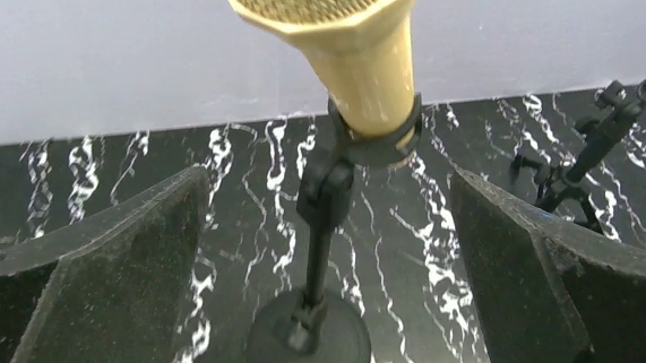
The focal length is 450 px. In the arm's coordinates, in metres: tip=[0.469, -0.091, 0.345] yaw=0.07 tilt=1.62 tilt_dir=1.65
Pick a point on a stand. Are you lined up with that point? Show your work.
Stand: pixel (309, 339)
Spot straight below the gripper: (328, 179)
Error right in the image ≈ 0.004 m
Error up in the image ≈ 0.008 m (measured in the arm's xy plane; from this camera angle, the point appears below the landing spot)
Image right, in the arm's axes = (cos(yaw), sin(yaw)) = (cos(0.07), sin(0.07)) = (0.998, 0.070)
Image up, in the arm's axes = (-sin(yaw), cos(yaw)) = (-0.070, 0.998)
Move = error right × image right + error up × image up = 0.004 × (0.998, 0.070) + 0.008 × (-0.070, 0.998) = (0.003, 0.008) m
Goal = tip + move = (0.469, -0.091) + (0.003, 0.008) = (0.472, -0.083) m
Length of the move = √(0.003² + 0.008²) = 0.009 m
Lined up (within 0.02 m)? 0.009 < 0.02, so yes
